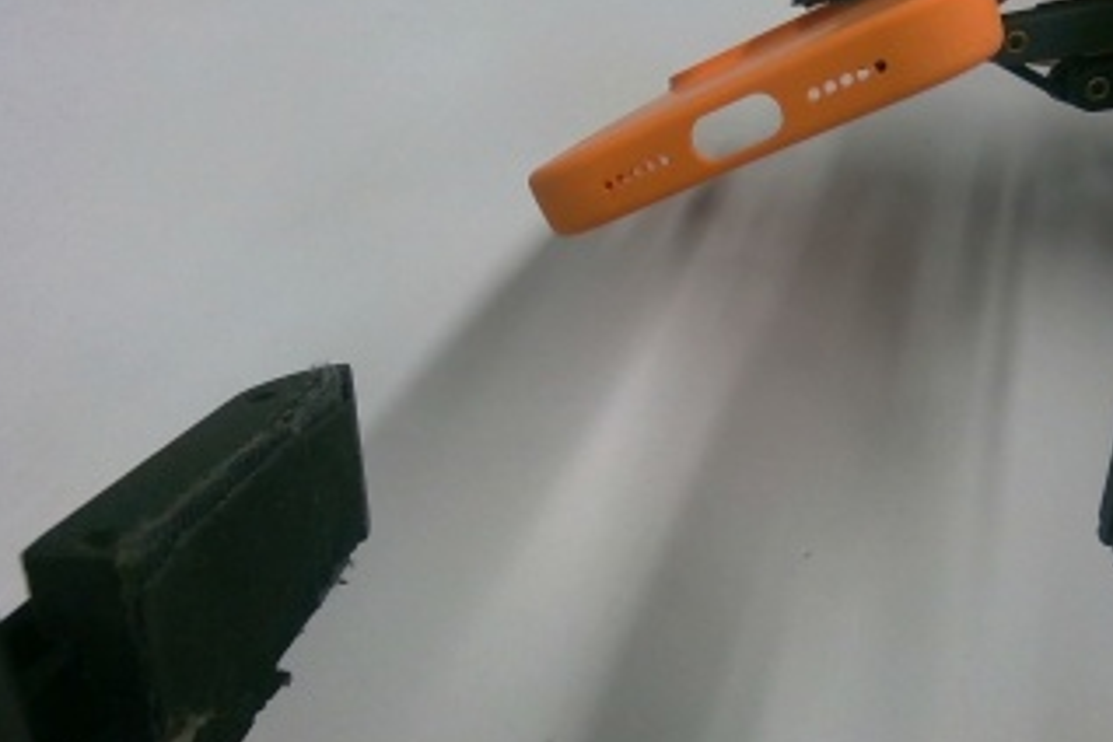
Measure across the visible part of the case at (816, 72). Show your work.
Actual size ≈ 6.6 cm
Opposite edges: (534, 189), (990, 0)
Size in the image = √((990 − 534)² + (189 − 0)²) = 494 px
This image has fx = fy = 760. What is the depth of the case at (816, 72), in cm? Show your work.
Distance = focal length × actual size ÷ size in the image = 760 × 6.6 ÷ 494 = 10.2 cm
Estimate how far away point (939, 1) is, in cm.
9.3
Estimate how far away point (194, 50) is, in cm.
26.6
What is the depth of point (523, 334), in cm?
21.4
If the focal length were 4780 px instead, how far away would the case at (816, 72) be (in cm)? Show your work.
Distance = focal length × actual size ÷ size in the image = 4780 × 6.6 ÷ 494 = 63.9 cm
